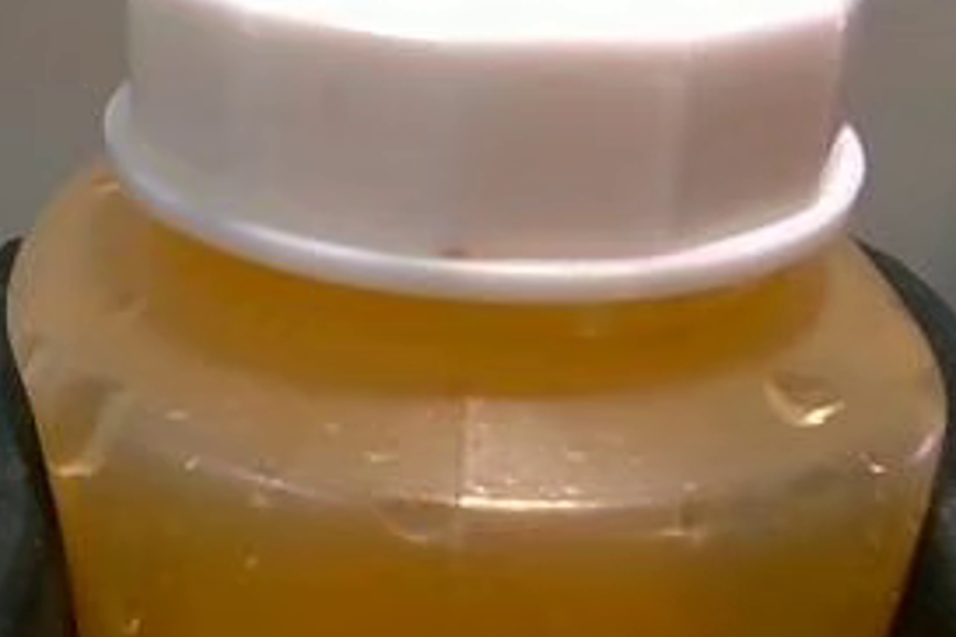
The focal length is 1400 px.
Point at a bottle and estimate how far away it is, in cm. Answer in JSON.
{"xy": [492, 411], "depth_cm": 5.7}
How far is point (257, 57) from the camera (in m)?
0.058
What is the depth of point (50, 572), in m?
0.062
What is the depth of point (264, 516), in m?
0.057
